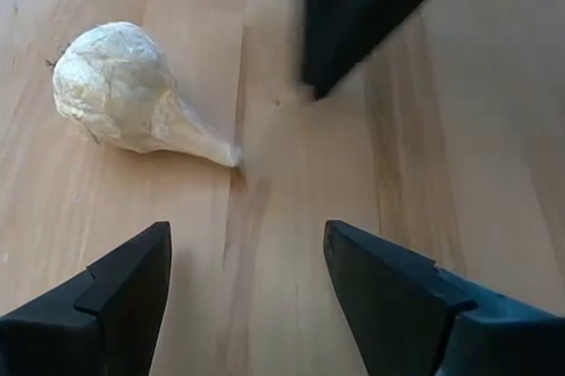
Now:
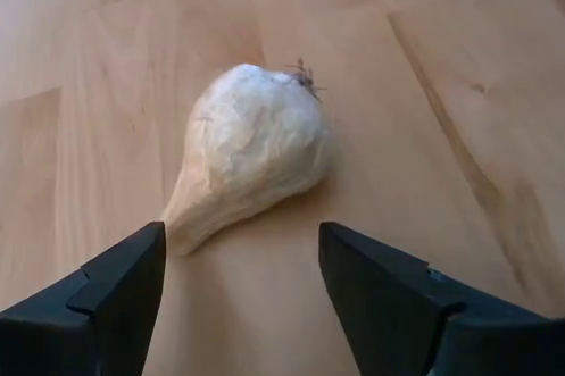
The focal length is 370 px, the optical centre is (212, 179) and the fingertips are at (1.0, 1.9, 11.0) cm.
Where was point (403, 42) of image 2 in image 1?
[243, 49]
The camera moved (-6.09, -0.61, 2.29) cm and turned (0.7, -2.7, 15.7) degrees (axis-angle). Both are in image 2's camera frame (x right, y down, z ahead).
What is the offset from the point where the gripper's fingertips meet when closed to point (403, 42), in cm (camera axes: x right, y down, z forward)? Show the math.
Match in image 1: (243, 49)
Lens distortion: small
With the camera's turn undone = (243, 49) rotated by (-0.7, 2.7, -15.7) degrees = (224, 48)
Disparity in x = 224 − 403 = -179 px
Pixels from centre = 224 − 212 = 12 px
Depth = (focal length × move right − pixels from centre × move ahead) / disparity = (370 × (-6.09) − 12 × 2.29) / (-179) = (-2253.3 − 27.48) / (-179) = -2280.78 / (-179) = 12.7 cm
Right of the camera = (x − centre x) × depth / focal length = (403 − 212) × 12.7 / 370 = 6.6 cm
Down from the camera = (y − centre y) × depth / focal length = (42 − 179) × 12.7 / 370 = -4.7 cm
From the fingertips = (right, down, depth) − fingertips = (6.6, -4.7, 12.7) − (1.0, 1.9, 11.0) = (5.6, -6.6, 1.7) cm
Between the fingers? no
